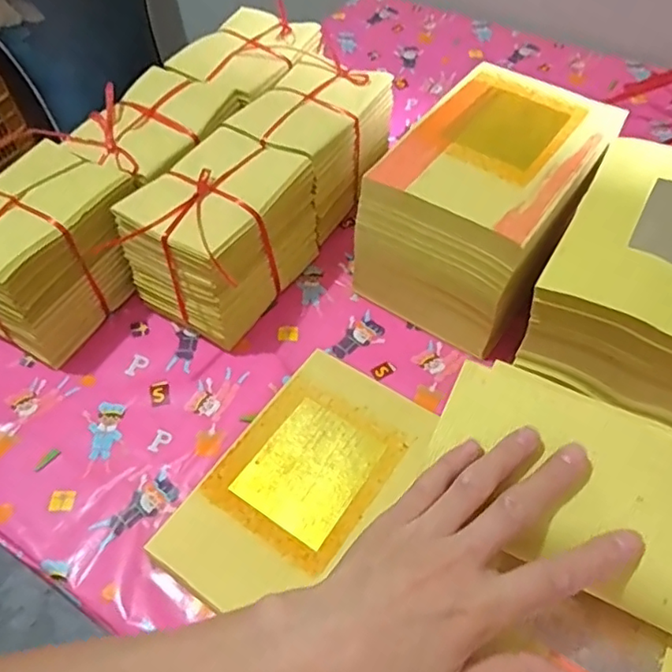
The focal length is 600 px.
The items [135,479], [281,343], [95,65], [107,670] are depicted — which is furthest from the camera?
[95,65]

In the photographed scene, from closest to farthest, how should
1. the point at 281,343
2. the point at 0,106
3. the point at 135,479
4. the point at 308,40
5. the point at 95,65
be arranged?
1. the point at 135,479
2. the point at 281,343
3. the point at 308,40
4. the point at 95,65
5. the point at 0,106

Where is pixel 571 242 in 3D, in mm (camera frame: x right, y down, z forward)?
(191, -76, 486)

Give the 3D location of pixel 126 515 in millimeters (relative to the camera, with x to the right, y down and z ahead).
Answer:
(-178, 152, 507)

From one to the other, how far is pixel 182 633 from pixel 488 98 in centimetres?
53.3

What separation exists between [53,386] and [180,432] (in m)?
0.142

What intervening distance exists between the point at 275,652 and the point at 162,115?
0.558 metres

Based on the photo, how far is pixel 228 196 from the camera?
567 mm

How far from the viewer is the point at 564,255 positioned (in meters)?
0.479

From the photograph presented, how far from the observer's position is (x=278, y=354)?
60.1 centimetres

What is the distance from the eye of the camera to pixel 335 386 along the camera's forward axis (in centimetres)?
54.9

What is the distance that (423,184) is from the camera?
51.3cm

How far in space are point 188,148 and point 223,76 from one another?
0.118m

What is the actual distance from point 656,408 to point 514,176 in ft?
0.747

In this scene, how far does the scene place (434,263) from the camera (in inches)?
21.29

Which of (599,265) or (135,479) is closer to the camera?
(599,265)

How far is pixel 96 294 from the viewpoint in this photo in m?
0.602

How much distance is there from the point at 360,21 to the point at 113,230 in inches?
24.41

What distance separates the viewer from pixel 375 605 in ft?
0.869

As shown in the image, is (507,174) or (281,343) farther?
(281,343)

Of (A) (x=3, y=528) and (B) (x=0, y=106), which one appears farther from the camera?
(B) (x=0, y=106)

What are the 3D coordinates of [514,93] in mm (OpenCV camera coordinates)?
(178, -242, 596)

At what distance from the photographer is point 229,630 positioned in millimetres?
270
